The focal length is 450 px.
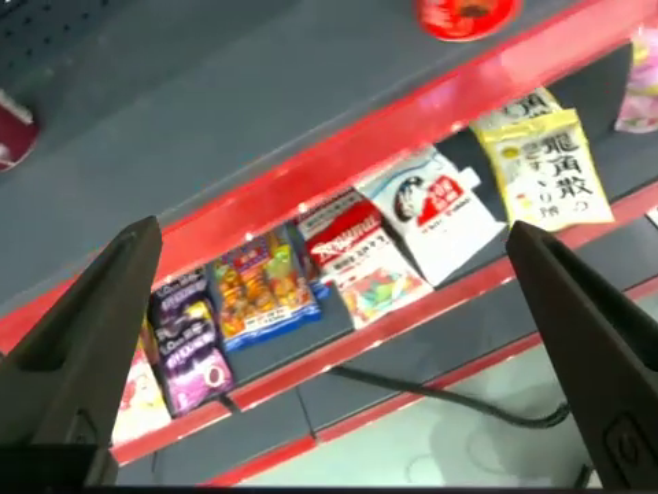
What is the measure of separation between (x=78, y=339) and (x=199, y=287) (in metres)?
0.70

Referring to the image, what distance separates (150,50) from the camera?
1.383 feet

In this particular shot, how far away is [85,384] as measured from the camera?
80 millimetres

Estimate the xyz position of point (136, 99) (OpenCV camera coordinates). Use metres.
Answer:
(-0.173, -0.132, 0.395)

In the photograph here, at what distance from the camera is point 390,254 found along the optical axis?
0.68 metres

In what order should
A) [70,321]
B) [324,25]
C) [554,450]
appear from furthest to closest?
1. [554,450]
2. [324,25]
3. [70,321]

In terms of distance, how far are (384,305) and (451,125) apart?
1.277 ft

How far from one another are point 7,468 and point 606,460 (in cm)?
10.2

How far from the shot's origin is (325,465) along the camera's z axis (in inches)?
42.17

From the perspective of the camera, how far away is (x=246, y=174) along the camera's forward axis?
31.6 centimetres

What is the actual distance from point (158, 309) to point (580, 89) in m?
0.79

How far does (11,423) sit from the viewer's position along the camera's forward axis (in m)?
0.07

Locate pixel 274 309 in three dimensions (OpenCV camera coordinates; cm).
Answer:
(-8.5, 9.7, 69.0)

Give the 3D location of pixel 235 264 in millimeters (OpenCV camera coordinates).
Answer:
(-156, 29, 737)

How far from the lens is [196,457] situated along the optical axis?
106.1 cm

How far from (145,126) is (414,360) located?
32.17 inches

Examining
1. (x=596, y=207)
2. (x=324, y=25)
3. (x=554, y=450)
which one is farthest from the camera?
(x=554, y=450)

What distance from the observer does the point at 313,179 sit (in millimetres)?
323

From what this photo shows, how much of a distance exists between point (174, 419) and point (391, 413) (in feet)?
1.85

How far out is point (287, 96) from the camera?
33.6cm

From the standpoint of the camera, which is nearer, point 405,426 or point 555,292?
point 555,292

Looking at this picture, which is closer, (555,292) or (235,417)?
(555,292)

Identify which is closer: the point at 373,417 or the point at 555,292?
the point at 555,292
